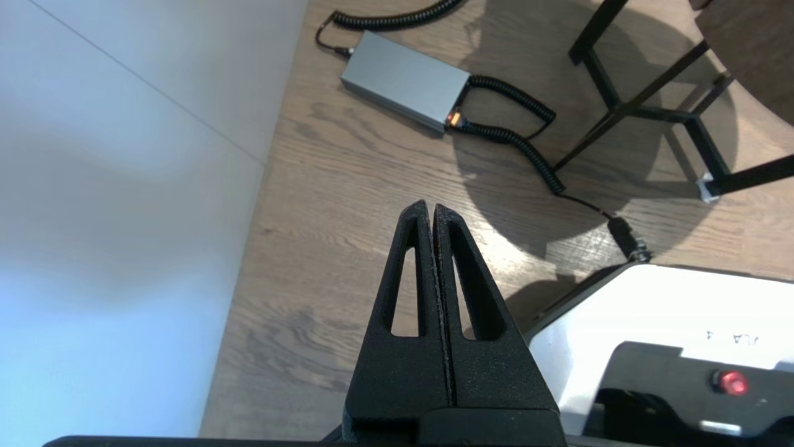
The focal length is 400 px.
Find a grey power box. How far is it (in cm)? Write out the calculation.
Pixel: (414, 84)
Endpoints: (351, 55), (455, 103)
Apparent size = sqrt((455 - 351)**2 + (103 - 55)**2) = 115 px
Real size ~ 23.0 cm
Distance from the camera = focal length * real size / apparent size = 400 * 23.0 / 115 = 80.0 cm
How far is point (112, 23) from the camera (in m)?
0.385
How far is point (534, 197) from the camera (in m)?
0.792
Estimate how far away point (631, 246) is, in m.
0.559
